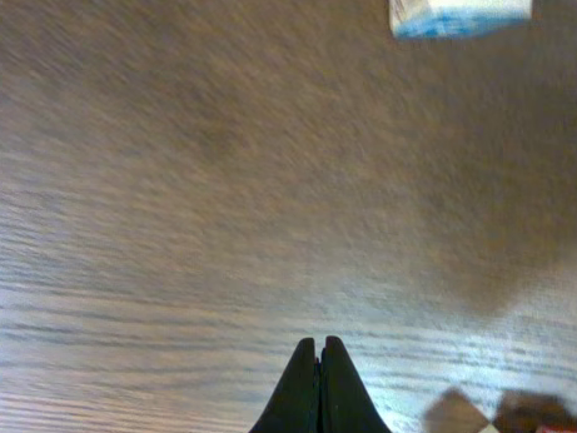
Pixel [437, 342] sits 16.0cm from the camera.
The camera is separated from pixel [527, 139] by 14.4cm.
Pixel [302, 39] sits 12.9cm from the camera.
